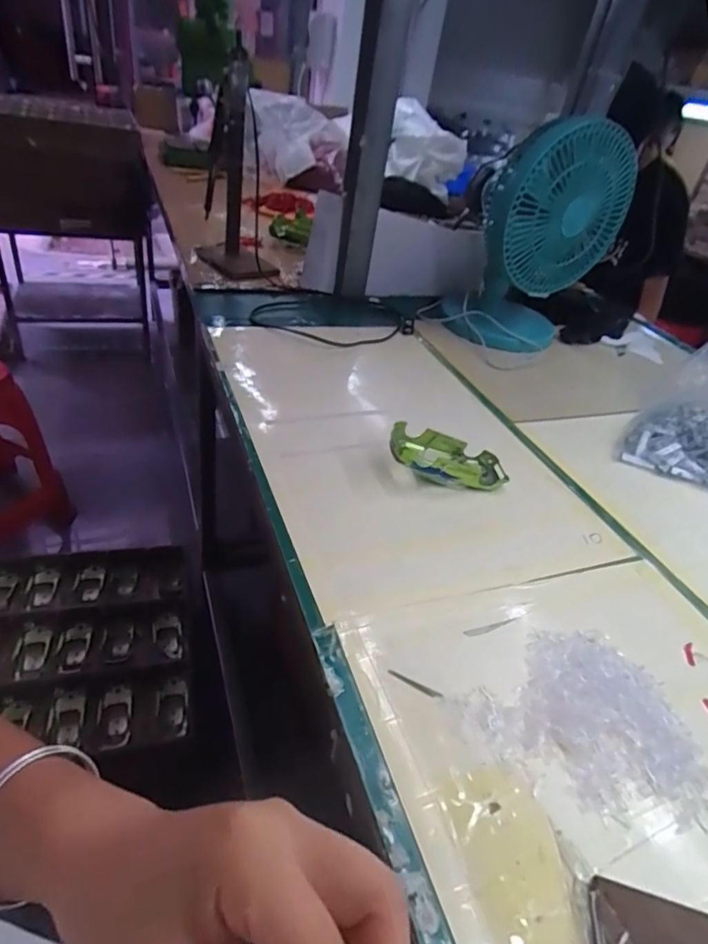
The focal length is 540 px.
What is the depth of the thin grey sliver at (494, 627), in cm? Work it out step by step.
Edges: (463, 633), (518, 617)
Real size ~ 4.5 cm
Size in the image = sqrt((518 - 463)**2 + (633 - 617)**2) = 57 px
Distance from the camera = focal length * real size / size in the image = 540 * 4.5 / 57 = 42.6 cm
